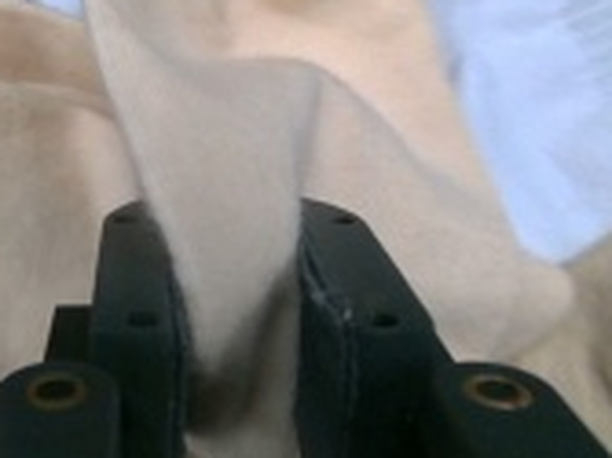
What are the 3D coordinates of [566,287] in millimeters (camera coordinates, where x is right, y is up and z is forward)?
(42, -10, 142)

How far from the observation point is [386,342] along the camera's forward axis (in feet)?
0.256

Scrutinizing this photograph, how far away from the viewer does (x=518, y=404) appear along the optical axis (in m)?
0.074

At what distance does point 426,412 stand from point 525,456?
11 mm

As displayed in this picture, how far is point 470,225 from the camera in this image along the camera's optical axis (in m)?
0.121

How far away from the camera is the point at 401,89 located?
13.3 centimetres

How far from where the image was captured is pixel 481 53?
0.153 meters

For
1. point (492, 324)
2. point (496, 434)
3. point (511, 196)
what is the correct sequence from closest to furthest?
point (496, 434) → point (492, 324) → point (511, 196)

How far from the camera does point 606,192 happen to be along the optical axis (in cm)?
14.5

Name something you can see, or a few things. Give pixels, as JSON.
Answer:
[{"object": "beige sock", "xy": [262, 86]}]

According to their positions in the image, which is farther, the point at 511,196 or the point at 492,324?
the point at 511,196

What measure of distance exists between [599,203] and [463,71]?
3.2 cm

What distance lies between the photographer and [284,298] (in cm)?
9.7

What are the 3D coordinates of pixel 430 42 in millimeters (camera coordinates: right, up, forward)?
(20, 31, 135)

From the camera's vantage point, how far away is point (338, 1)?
13.4 centimetres
